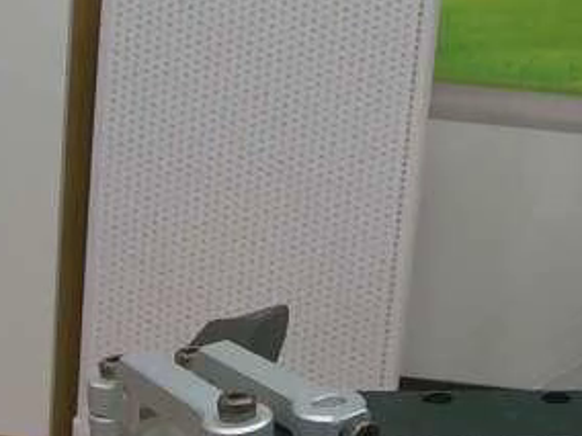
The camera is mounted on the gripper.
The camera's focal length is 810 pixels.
- What's the camera's distance to pixel (490, 160), in meters?
- The camera sees pixel (490, 160) at a depth of 1.83 m.
- For my depth test, please say which of pixel (230, 232) and pixel (542, 97) is the farther object.
- Depth comparison of pixel (230, 232) and pixel (542, 97): the farther is pixel (542, 97).
- From this vantage point, how far off is pixel (410, 244), in meters?
- The z-distance from the camera to pixel (410, 244) is 1.38 m.
